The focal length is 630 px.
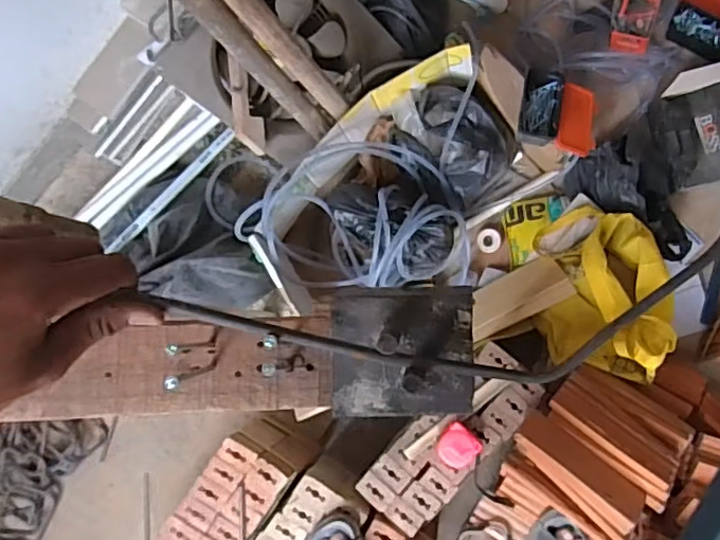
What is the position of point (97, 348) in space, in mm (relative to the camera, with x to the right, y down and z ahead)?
(-160, 49, 447)

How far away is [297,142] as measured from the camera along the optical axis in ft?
4.392

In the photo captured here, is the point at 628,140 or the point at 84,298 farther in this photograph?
the point at 628,140

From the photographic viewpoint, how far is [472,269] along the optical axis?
53.77 inches

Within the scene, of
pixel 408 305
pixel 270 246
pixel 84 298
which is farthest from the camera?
pixel 270 246

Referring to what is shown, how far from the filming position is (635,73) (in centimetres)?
128.2

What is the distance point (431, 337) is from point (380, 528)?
819 millimetres

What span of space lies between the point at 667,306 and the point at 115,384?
1003 mm

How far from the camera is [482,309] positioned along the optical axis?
4.088 ft

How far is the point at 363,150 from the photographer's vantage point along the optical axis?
1.265 meters

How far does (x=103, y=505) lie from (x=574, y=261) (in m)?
1.079

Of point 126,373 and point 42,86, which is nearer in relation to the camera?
point 126,373

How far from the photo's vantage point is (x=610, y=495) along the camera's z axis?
3.199 ft

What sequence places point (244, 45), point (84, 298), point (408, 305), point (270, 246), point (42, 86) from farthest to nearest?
1. point (42, 86)
2. point (270, 246)
3. point (244, 45)
4. point (408, 305)
5. point (84, 298)

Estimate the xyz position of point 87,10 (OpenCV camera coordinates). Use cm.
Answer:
(-49.3, -49.1, 128.6)

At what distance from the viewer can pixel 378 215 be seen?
3.800 feet

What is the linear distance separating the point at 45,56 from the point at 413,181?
0.712m

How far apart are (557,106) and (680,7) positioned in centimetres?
44.7

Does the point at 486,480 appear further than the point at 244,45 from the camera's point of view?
Yes

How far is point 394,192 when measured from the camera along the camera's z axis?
122.0cm

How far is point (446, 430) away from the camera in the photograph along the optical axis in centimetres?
108.9

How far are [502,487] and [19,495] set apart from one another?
3.185ft

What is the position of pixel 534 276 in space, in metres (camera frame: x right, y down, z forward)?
(0.356, 0.014, 1.231)
